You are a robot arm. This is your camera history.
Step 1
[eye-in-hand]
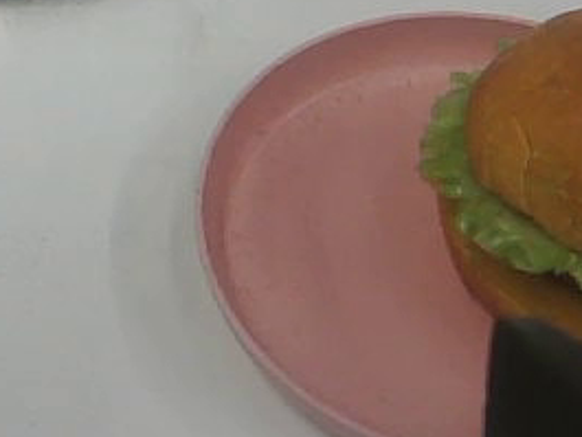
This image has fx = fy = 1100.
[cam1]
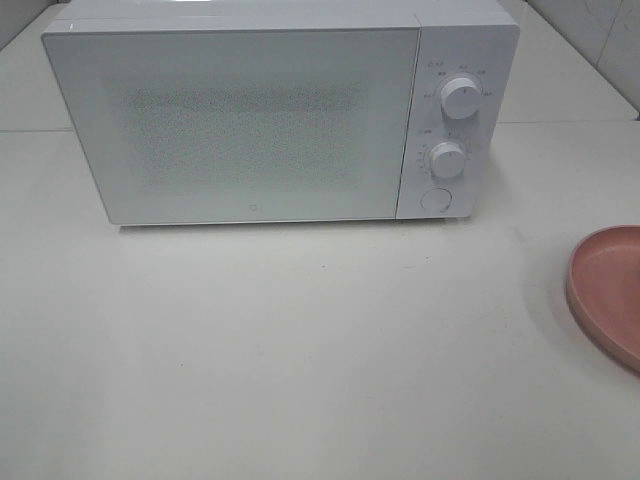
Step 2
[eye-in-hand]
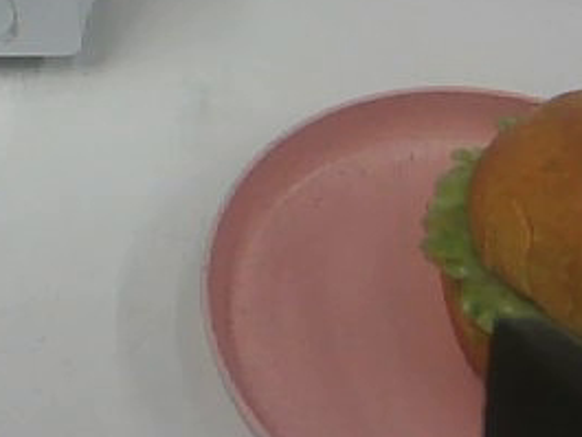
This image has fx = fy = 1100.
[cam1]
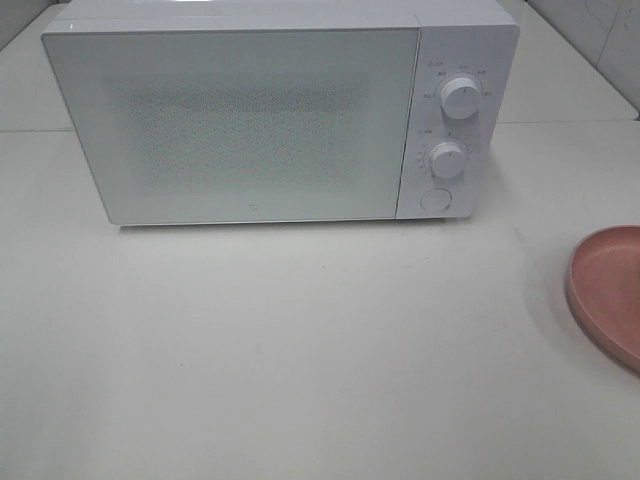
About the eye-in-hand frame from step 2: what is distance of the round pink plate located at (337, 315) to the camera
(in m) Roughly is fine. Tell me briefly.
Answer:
About 0.44 meters.
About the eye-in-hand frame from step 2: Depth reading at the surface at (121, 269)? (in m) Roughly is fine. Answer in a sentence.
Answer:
That's 0.45 meters.
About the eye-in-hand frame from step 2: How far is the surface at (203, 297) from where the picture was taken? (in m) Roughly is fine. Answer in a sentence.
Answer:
It's 0.42 meters away.
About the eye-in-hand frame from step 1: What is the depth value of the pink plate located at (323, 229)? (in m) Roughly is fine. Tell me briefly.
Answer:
Roughly 0.44 meters from the viewpoint.
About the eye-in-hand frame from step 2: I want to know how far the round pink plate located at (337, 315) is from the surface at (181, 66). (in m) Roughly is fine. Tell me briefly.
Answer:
About 0.16 meters.
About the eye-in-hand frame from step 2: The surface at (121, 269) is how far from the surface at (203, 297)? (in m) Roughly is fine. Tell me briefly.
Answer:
Best guess: 0.05 meters.
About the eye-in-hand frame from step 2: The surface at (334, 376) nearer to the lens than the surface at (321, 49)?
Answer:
Yes
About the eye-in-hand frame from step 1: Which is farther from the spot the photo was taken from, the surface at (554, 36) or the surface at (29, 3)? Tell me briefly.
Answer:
Looks like the surface at (29, 3).
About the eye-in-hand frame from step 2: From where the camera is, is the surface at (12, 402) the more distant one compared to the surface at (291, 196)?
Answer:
No
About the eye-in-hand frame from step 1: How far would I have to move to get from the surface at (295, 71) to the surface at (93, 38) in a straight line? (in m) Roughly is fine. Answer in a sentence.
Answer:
I'd say 0.10 meters.
